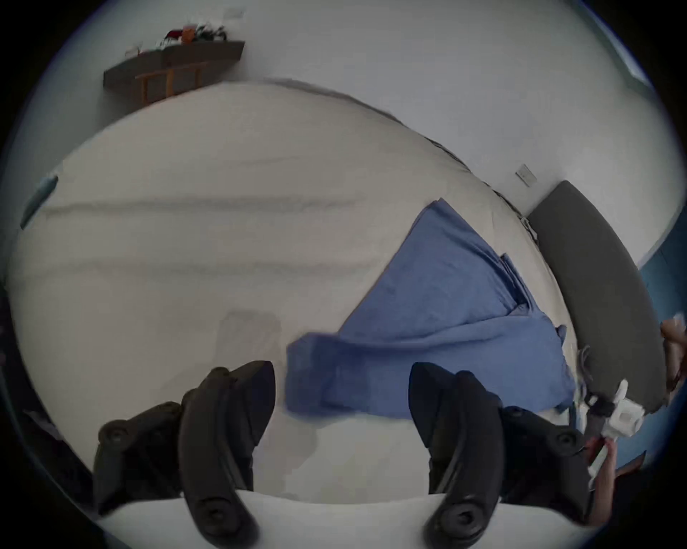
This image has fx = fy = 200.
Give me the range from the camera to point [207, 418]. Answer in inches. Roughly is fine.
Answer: 2
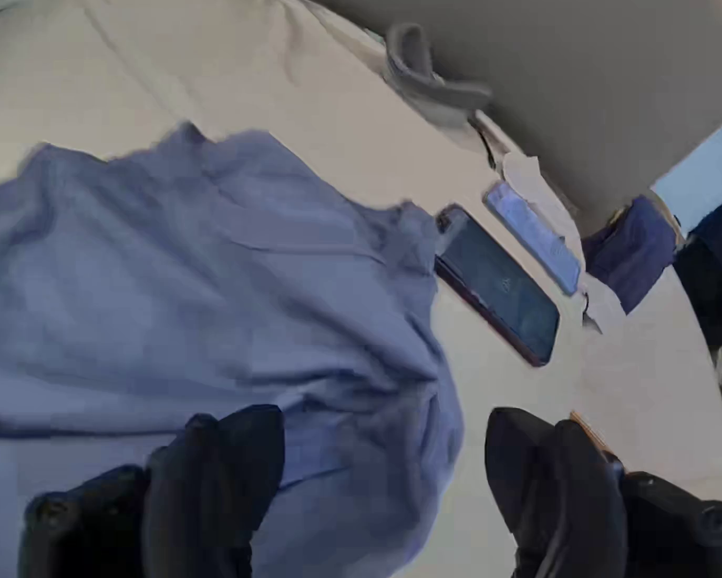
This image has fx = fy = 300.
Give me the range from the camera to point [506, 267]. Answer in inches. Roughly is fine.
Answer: 10
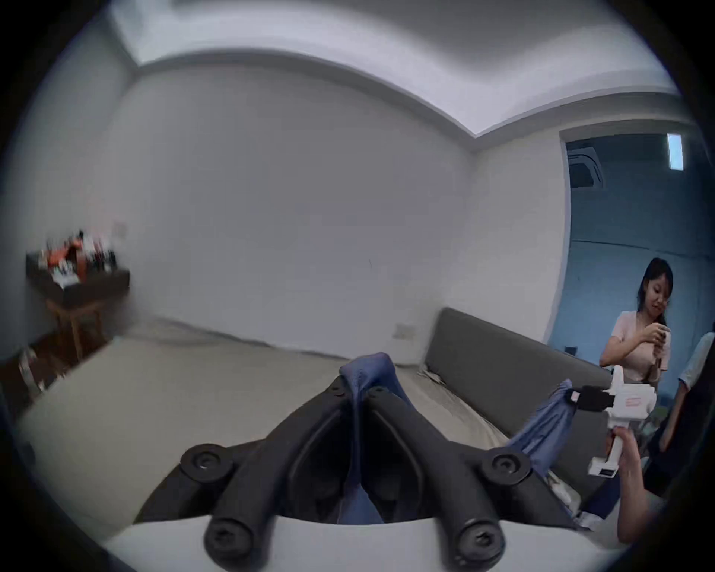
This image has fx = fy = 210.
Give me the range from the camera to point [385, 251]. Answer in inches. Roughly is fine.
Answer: 53
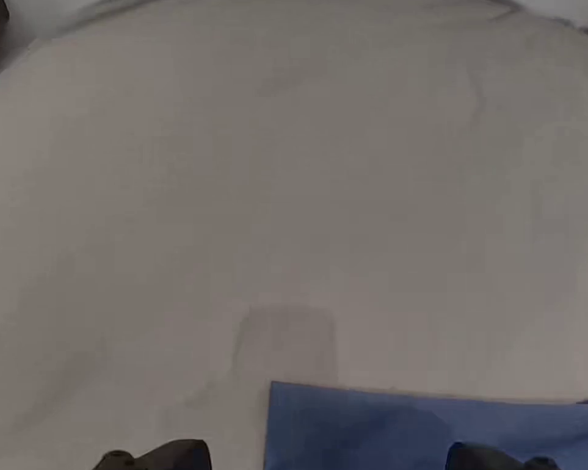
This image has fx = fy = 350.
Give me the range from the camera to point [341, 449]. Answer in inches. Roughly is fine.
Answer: 5
